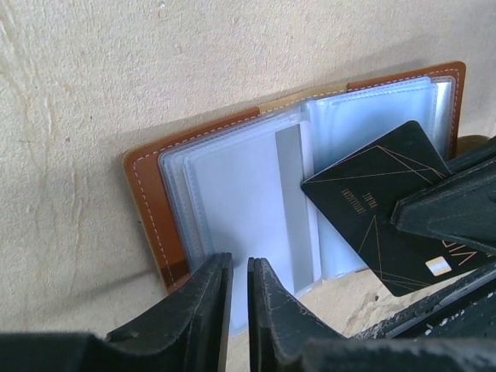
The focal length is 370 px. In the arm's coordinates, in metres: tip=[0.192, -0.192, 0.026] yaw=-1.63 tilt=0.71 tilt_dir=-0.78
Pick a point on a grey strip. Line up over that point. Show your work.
Grey strip: at (292, 191)
Spot straight below the gripper: (218, 244)
Offset right in the picture ~ 0.030 m
Offset up in the picture ~ 0.025 m
Picture right, in the arm's axes = (cos(yaw), sin(yaw)) = (cos(-1.63), sin(-1.63)) = (-0.059, -0.998)
Picture up, in the arm's axes = (-sin(yaw), cos(yaw)) = (0.998, -0.059)
Move = offset right * picture right + offset up * picture up = 0.030 * (-0.059, -0.998) + 0.025 * (0.998, -0.059) = (0.023, -0.031) m
Target = tip + move = (0.192, -0.192) + (0.023, -0.031) = (0.215, -0.223) m
Distance to move = sqrt(0.023**2 + (-0.031)**2) = 0.039 m
Lined up before the move (within 0.02 m)? 0.039 >= 0.02, so no
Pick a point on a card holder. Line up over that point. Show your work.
Card holder: at (148, 195)
Spot straight below the gripper: (218, 244)
Offset right in the picture ~ -0.032 m
Offset up in the picture ~ 0.031 m
Picture right, in the arm's axes = (cos(yaw), sin(yaw)) = (cos(-1.63), sin(-1.63)) = (-0.059, -0.998)
Picture up, in the arm's axes = (-sin(yaw), cos(yaw)) = (0.998, -0.059)
Move = offset right * picture right + offset up * picture up = -0.032 * (-0.059, -0.998) + 0.031 * (0.998, -0.059) = (0.033, 0.030) m
Target = tip + move = (0.192, -0.192) + (0.033, 0.030) = (0.225, -0.162) m
Distance to move = sqrt(0.033**2 + 0.030**2) = 0.045 m
Lined up before the move (within 0.02 m)? 0.045 >= 0.02, so no
